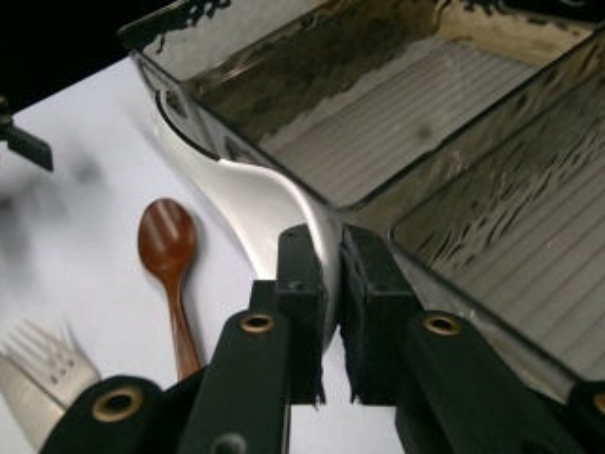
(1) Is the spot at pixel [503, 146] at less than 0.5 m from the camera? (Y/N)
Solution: Y.
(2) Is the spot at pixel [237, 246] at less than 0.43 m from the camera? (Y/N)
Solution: Y.
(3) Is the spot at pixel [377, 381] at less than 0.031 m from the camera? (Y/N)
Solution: N.
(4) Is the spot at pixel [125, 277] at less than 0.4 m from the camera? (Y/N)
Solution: Y.
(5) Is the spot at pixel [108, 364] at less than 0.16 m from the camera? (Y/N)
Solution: N.
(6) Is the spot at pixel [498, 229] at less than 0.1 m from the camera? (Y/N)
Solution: N.
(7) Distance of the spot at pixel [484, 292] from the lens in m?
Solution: 0.214
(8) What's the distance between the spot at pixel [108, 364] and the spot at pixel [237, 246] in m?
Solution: 0.103
